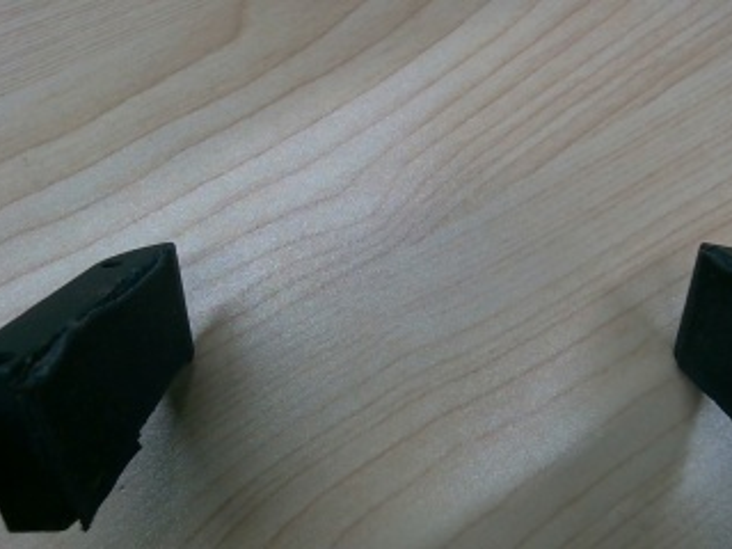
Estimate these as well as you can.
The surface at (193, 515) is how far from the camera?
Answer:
Somewhere near 88 mm.
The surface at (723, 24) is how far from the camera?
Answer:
Somewhere near 125 mm.
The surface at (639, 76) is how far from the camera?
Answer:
Somewhere near 119 mm.
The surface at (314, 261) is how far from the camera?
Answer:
Somewhere near 105 mm.
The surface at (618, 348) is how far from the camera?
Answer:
Somewhere near 94 mm.
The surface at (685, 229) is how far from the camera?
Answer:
Somewhere near 103 mm.
